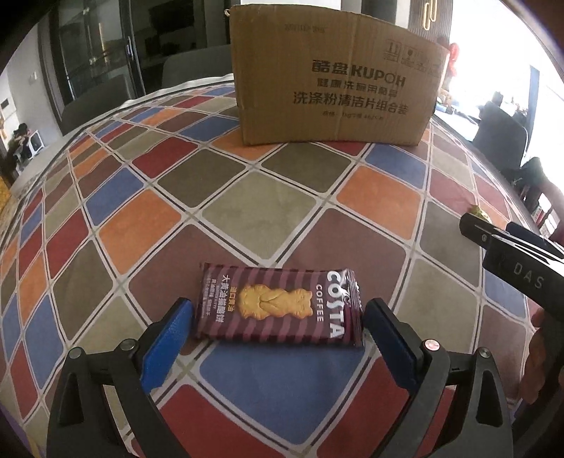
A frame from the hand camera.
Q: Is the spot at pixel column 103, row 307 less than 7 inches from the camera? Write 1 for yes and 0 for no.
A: 1
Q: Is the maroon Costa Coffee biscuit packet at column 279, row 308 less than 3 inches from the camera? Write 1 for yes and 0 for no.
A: 0
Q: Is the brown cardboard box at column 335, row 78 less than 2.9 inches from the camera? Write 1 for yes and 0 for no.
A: 0
